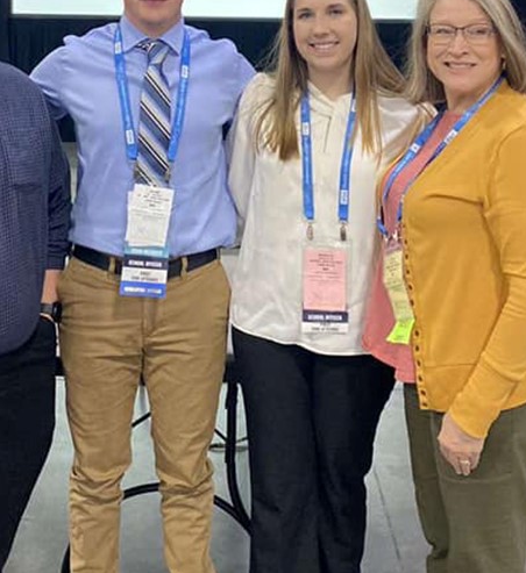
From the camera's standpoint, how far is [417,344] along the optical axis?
1.55 meters

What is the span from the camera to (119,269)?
1.81 meters

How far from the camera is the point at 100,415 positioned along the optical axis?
6.17 ft

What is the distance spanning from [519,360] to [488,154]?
0.30m

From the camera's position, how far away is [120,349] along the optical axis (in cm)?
184

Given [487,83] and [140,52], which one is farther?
[140,52]

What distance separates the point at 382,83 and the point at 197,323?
55 centimetres

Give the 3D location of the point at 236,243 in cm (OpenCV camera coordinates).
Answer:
(-6, -9, 208)

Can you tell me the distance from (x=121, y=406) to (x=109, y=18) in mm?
7522

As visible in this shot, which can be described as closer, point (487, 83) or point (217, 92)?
point (487, 83)

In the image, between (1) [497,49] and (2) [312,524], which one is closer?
(1) [497,49]

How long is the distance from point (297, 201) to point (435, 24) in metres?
0.38

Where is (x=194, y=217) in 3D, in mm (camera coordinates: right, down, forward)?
(-125, -126, 1818)

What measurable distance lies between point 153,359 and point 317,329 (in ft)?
1.13

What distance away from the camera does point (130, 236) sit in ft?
5.82

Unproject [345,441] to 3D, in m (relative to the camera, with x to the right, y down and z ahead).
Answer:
(0.14, 0.27, 1.78)

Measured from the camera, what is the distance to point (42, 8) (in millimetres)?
8626

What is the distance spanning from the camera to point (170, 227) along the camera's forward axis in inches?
70.6

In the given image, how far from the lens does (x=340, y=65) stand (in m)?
1.71

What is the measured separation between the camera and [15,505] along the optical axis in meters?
1.87

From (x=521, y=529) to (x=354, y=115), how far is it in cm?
71
